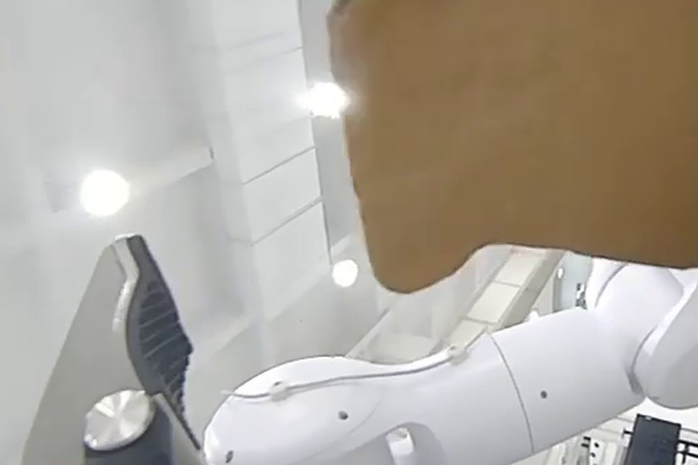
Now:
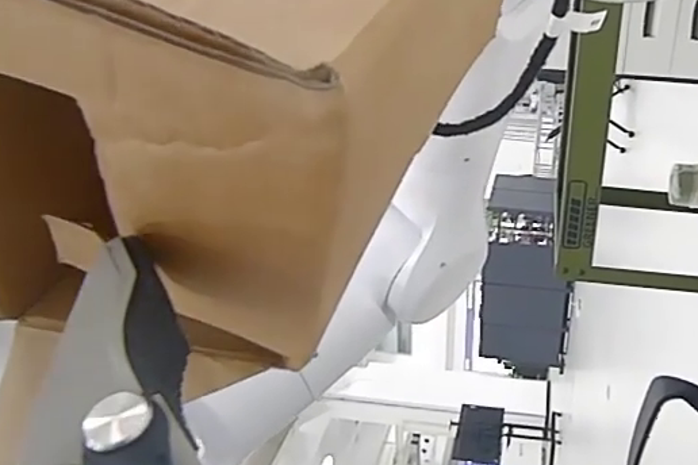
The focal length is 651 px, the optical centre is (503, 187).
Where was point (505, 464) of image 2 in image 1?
out of view
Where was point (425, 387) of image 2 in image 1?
hidden
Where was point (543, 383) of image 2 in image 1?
out of view
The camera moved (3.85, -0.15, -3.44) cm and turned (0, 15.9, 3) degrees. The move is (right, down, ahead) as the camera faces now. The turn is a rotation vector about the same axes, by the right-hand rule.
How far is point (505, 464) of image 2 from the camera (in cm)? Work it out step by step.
Match in image 1: out of view, so can't triangulate
Depth by eye: about 438.1 cm
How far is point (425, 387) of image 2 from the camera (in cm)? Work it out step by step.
Match in image 1: hidden, so can't triangulate
Depth by eye: about 478.3 cm
